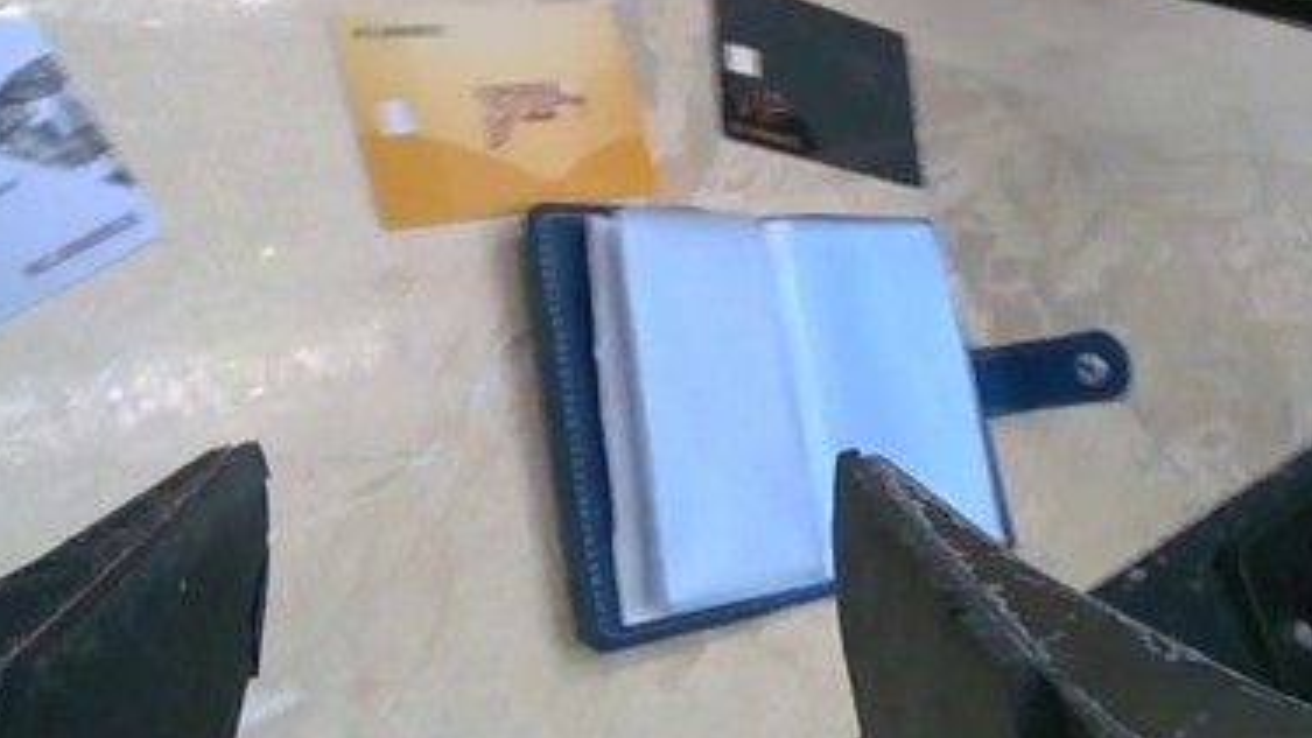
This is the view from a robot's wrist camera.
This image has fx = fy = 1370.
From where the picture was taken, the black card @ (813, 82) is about 16.1 in away.
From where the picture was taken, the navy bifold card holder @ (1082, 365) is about 15.6 in away.
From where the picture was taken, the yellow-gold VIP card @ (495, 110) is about 13.1 in away.
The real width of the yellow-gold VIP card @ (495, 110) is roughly 2.0 in.
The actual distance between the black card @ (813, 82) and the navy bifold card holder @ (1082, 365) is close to 4.5 in.
